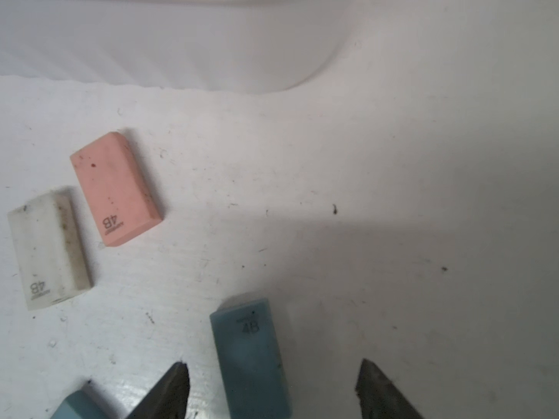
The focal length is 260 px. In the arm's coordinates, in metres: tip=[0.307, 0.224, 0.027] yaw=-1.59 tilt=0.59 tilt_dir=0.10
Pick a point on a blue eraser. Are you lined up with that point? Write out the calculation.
Blue eraser: at (248, 352)
Where the gripper would land: (275, 364)
Gap right in the image ~ -0.010 m
Gap up in the image ~ 0.004 m
Image right, in the arm's axes = (cos(yaw), sin(yaw)) = (cos(-1.59), sin(-1.59)) = (-0.019, -1.000)
Image up, in the arm's axes = (-sin(yaw), cos(yaw)) = (1.000, -0.019)
Move = gap right * image right + gap up * image up = -0.010 * (-0.019, -1.000) + 0.004 * (1.000, -0.019) = (0.004, 0.010) m
Target = tip + move = (0.307, 0.224) + (0.004, 0.010) = (0.311, 0.234) m
Distance to move = sqrt(0.004**2 + 0.010**2) = 0.011 m
Lined up (within 0.02 m)? 0.011 < 0.02, so yes
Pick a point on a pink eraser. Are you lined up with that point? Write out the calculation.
Pink eraser: at (125, 213)
Where the gripper would land: (275, 364)
Gap right in the image ~ -0.066 m
Gap up in the image ~ 0.058 m
Image right, in the arm's axes = (cos(yaw), sin(yaw)) = (cos(-1.59), sin(-1.59)) = (-0.019, -1.000)
Image up, in the arm's axes = (-sin(yaw), cos(yaw)) = (1.000, -0.019)
Move = gap right * image right + gap up * image up = -0.066 * (-0.019, -1.000) + 0.058 * (1.000, -0.019) = (0.059, 0.065) m
Target = tip + move = (0.307, 0.224) + (0.059, 0.065) = (0.366, 0.289) m
Distance to move = sqrt(0.059**2 + 0.065**2) = 0.088 m
Lined up (within 0.02 m)? 0.088 >= 0.02, so no
